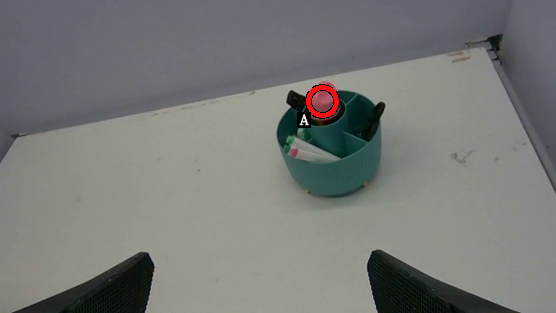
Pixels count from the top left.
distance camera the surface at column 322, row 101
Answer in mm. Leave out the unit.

476

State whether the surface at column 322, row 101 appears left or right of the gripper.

right

